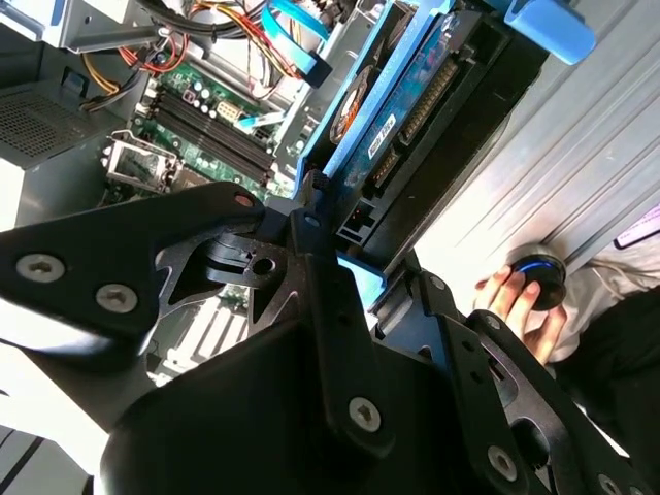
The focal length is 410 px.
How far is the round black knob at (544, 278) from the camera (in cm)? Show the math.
Real size ≈ 7.4 cm
Edges: (526, 245), (558, 305)
Apparent size = √((558 − 526)² + (305 − 245)²) = 68 px
Distance = focal length × real size ÷ apparent size = 410 × 7.4 ÷ 68 = 44.6 cm
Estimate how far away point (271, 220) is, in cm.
11.8
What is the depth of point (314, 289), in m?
0.09
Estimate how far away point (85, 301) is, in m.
0.06
